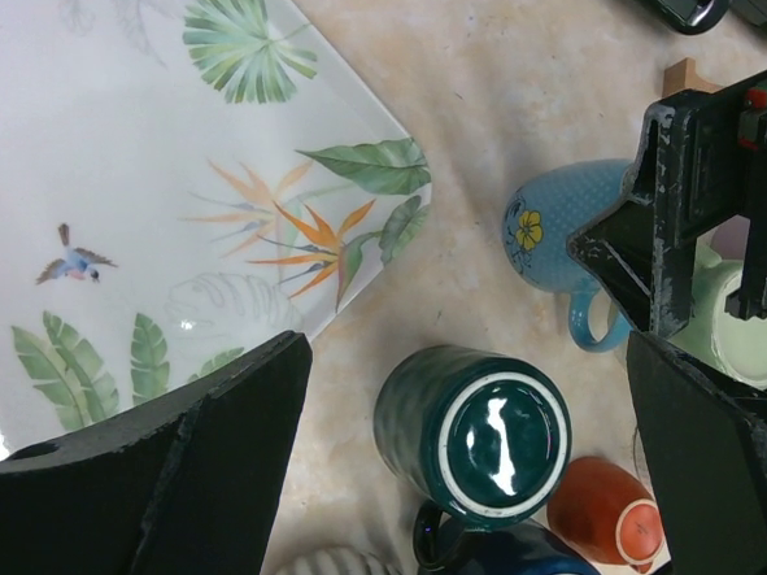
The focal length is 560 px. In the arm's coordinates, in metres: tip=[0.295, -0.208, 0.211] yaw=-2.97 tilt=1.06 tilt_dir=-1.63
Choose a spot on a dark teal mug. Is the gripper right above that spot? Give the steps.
Dark teal mug: at (478, 436)
Spot straight below the gripper: (339, 350)
Gap right in the picture ≈ 0.054 m
Gap up in the picture ≈ -0.041 m
Picture right, in the arm's axes = (cos(yaw), sin(yaw)) = (cos(-2.97), sin(-2.97)) = (-0.985, -0.171)
Picture up, in the arm's axes = (-sin(yaw), cos(yaw)) = (0.171, -0.985)
Move = gap right × picture right + gap up × picture up = 0.054 × (-0.985, -0.171) + (-0.041) × (0.171, -0.985) = (-0.060, 0.031) m
New position = tip + move = (0.295, -0.208) + (-0.060, 0.031) = (0.235, -0.177) m
Distance to move = √((-0.060)² + 0.031²) = 0.068 m
Lined up (within 0.02 m)? 0.068 ≥ 0.02, so no
